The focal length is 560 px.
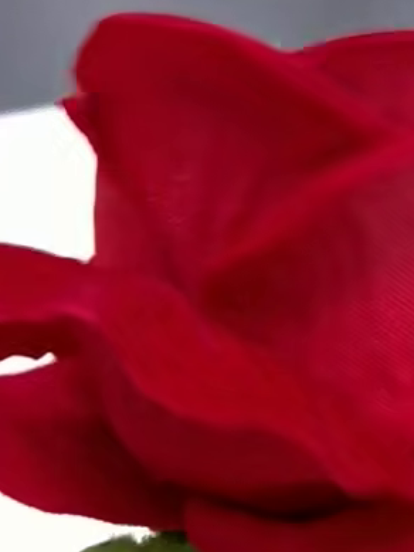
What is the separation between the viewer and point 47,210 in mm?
398

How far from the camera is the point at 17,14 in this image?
1560 mm

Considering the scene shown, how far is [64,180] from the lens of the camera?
41.3 centimetres

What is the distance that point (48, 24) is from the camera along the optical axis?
5.166 feet

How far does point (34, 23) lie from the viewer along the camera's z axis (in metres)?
1.562

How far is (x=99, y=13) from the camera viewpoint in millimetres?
1649

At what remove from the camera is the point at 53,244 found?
387 mm

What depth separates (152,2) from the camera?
173.5cm

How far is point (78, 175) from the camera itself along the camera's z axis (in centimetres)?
41.9
